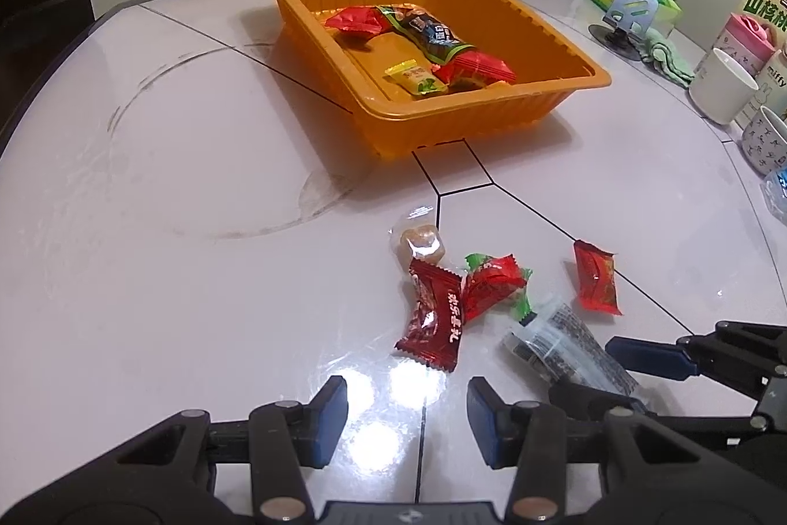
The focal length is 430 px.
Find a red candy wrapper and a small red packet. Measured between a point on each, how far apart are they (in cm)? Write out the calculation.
Red candy wrapper: at (435, 325), depth ≈ 21.7 cm
Small red packet: at (495, 278), depth ≈ 21.3 cm
Gap across the image ≈ 3.8 cm
Depth gap = 21.7 − 21.3 = 0.4 cm
Total distance = √(gap across the image² + depth gap²) = √(3.8² + 0.4²) = 3.8 cm
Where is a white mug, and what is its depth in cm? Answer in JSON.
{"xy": [720, 90], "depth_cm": 42.0}
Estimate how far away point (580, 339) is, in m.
0.22
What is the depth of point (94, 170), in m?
0.24
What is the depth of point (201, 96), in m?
0.29
